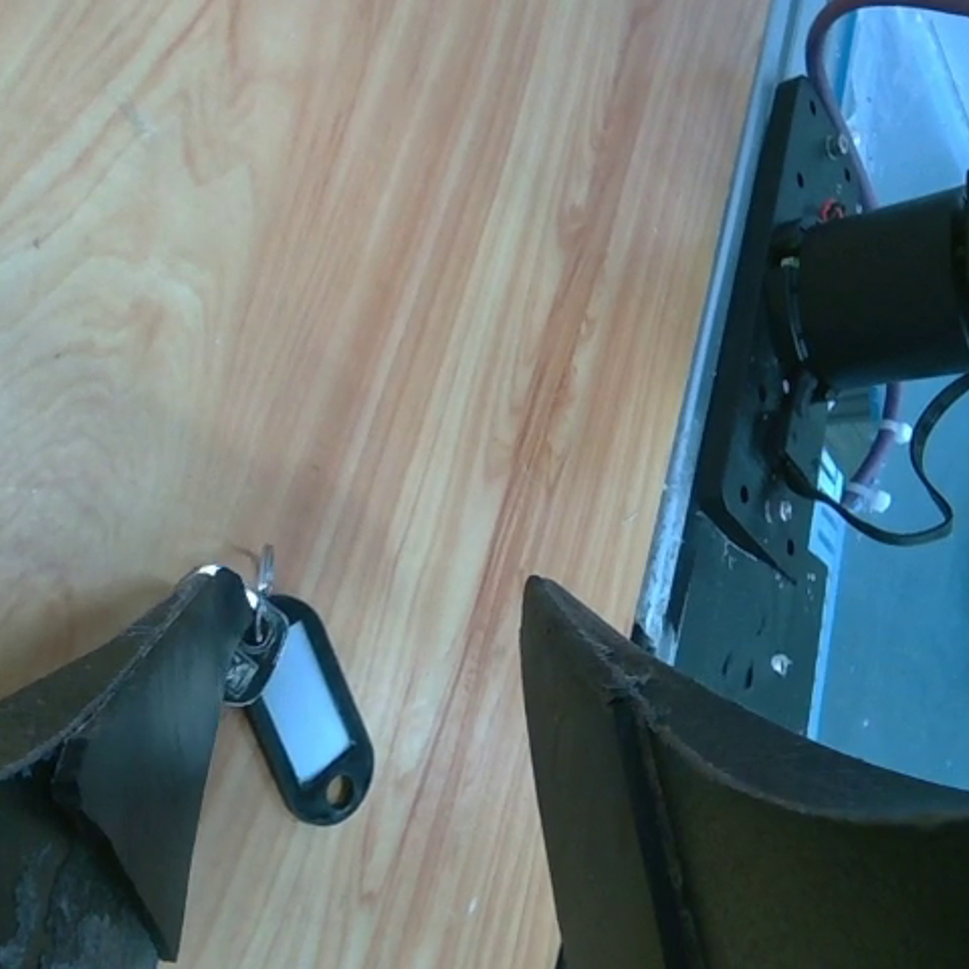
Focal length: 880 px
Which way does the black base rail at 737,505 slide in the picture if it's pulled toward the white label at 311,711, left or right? left
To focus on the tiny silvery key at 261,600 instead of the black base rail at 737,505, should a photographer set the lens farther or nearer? nearer
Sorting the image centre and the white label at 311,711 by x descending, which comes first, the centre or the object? the centre
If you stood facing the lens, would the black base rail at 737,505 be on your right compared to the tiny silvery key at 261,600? no
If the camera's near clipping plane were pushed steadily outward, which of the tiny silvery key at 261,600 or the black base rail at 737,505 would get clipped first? the tiny silvery key
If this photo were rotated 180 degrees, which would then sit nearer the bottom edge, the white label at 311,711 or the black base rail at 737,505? the black base rail
